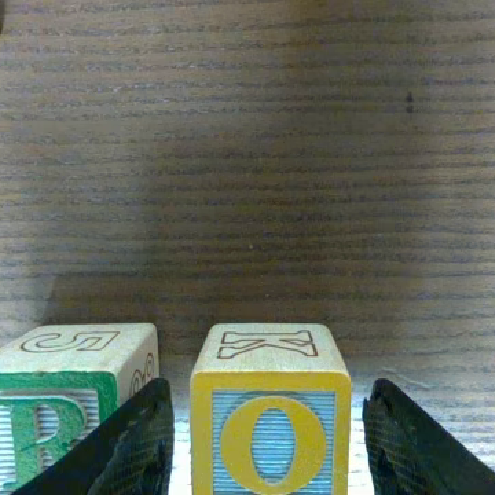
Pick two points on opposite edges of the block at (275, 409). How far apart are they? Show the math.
Physical size ≈ 2.9 cm
Edges: (191, 409), (349, 409)
Apparent size = 349 - 191 = 158 px
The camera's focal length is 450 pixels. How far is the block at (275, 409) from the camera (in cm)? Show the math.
Depth = focal length · physical size / apparent size = 450 · 2.9 / 158 = 8.3 cm
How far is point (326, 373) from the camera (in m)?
0.081
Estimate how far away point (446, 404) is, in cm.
11.2
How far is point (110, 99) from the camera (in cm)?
10.3
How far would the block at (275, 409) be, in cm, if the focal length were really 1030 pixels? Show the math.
Depth = focal length · physical size / apparent size = 1030 · 2.9 / 158 = 18.9 cm
